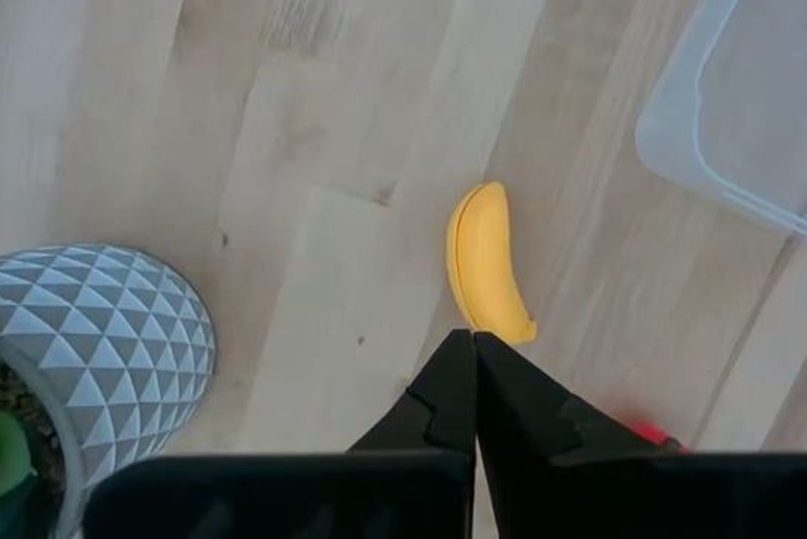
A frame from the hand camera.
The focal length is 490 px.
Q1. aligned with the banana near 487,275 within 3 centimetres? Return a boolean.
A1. false

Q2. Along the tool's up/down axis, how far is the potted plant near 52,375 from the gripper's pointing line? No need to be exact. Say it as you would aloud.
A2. four centimetres down

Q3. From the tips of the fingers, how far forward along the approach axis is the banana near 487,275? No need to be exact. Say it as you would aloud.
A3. fifteen centimetres

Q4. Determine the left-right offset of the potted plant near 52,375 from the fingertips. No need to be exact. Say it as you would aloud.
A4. fifteen centimetres left

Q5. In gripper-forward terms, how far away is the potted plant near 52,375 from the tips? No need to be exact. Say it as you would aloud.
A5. five centimetres

